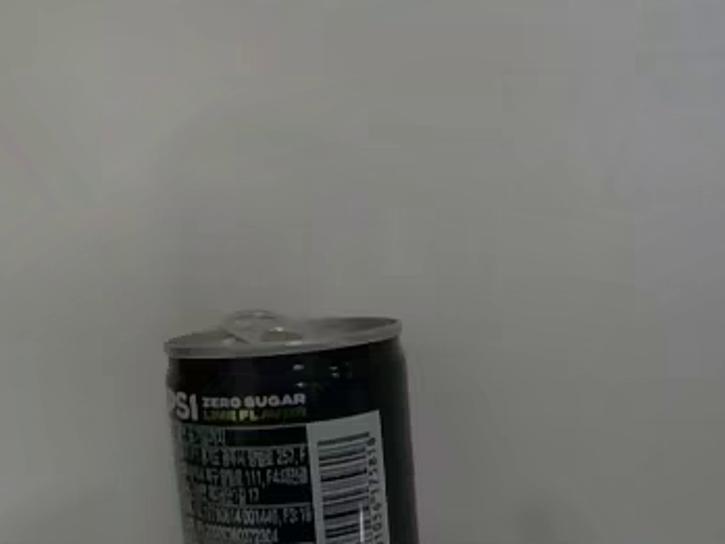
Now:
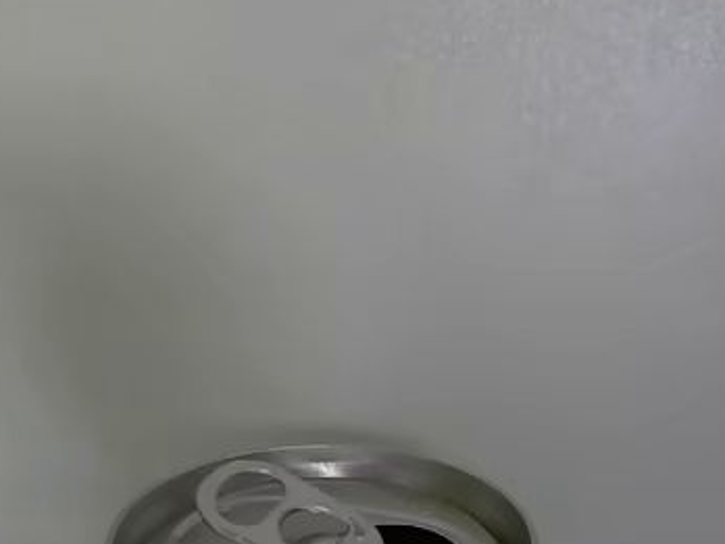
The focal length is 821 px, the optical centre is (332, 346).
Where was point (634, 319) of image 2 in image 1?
[561, 276]
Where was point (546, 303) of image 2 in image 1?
[497, 265]
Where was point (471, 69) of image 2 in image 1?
[442, 99]
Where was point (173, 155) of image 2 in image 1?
[233, 160]
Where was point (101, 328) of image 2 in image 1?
[179, 284]
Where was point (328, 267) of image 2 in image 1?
[340, 240]
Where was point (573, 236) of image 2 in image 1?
[516, 216]
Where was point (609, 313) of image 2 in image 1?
[542, 272]
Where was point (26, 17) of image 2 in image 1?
[135, 67]
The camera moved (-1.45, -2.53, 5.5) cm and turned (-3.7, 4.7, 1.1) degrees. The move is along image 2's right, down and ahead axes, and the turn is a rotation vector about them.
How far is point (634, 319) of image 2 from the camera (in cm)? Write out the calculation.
Match in image 1: (561, 276)
Lens distortion: small
Without the rotation = (561, 276) rotated by (3.7, -4.7, -1.1) degrees = (489, 220)
Shift in x = 489 − 634 = -145 px
Pixels from centre = 489 − 332 = 157 px
Depth = (focal length × move right − pixels from centre × move ahead) / shift = (821 × (-1.45) − 157 × 5.5) / (-145) = (-1190.45 − 863.5) / (-145) = -2053.95 / (-145) = 14.2 cm
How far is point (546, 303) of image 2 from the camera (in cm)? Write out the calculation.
Match in image 1: (497, 265)
Lens distortion: small
Without the rotation = (497, 265) rotated by (3.7, -4.7, -1.1) degrees = (427, 210)
Shift in x = 427 − 546 = -119 px
Pixels from centre = 427 − 332 = 95 px
Depth = (focal length × move right − pixels from centre × move ahead) / shift = (821 × (-1.45) − 95 × 5.5) / (-119) = (-1190.45 − 522.5) / (-119) = -1712.95 / (-119) = 14.4 cm
